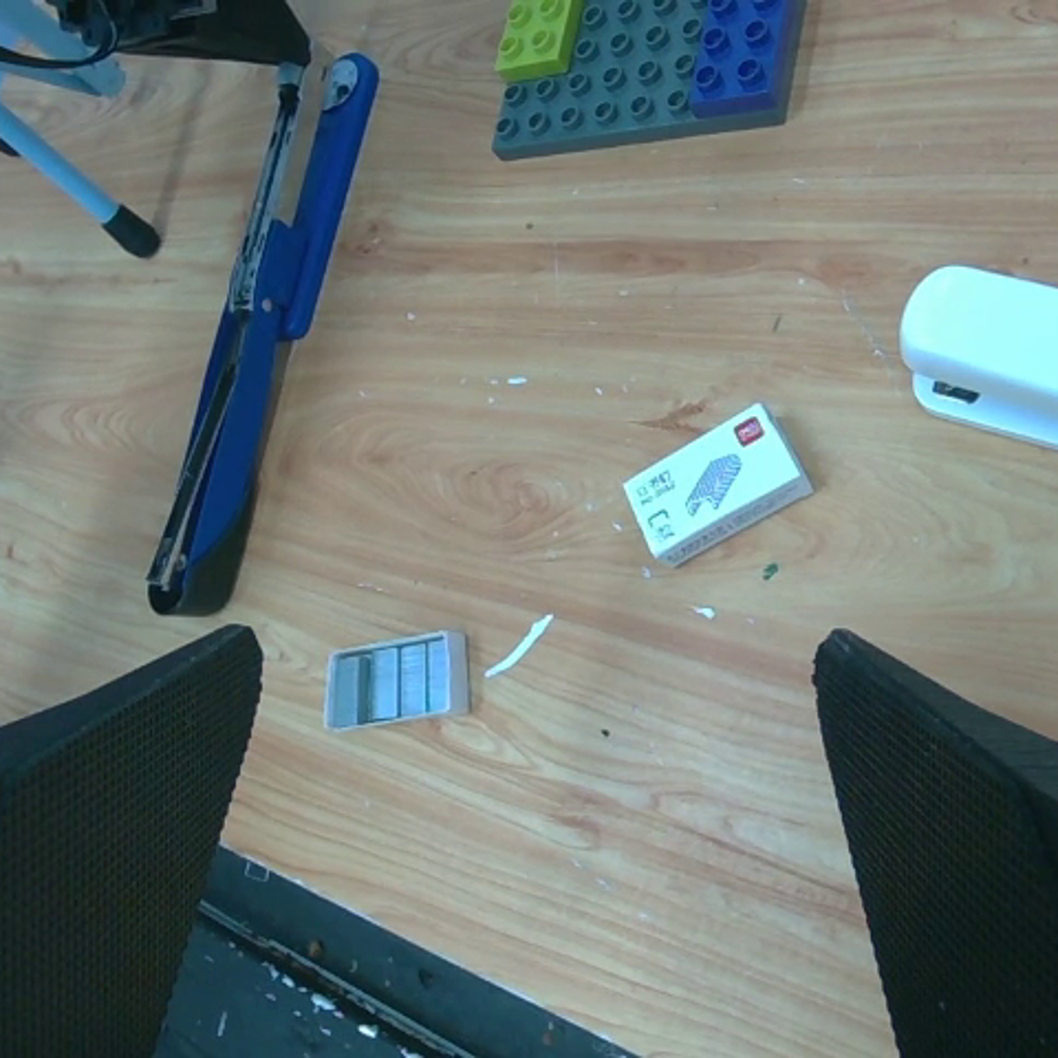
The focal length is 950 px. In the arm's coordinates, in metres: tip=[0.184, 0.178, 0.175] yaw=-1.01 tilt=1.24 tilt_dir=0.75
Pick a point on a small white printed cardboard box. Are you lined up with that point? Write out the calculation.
Small white printed cardboard box: pixel (732, 474)
Going straight down, the gripper lands at: (816, 743)
Gap right in the picture ~ -0.015 m
Gap up in the picture ~ 0.083 m
Picture right, in the arm's axes = (cos(yaw), sin(yaw)) = (cos(-1.01), sin(-1.01)) = (0.532, -0.847)
Picture up, in the arm's axes = (-sin(yaw), cos(yaw)) = (0.847, 0.532)
Move = gap right * picture right + gap up * picture up = -0.015 * (0.532, -0.847) + 0.083 * (0.847, 0.532) = (0.062, 0.057) m
New position = tip + move = (0.184, 0.178) + (0.062, 0.057) = (0.246, 0.235) m
Distance to move = sqrt(0.062**2 + 0.057**2) = 0.084 m
Lined up (within 0.02 m)? 0.084 >= 0.02, so no
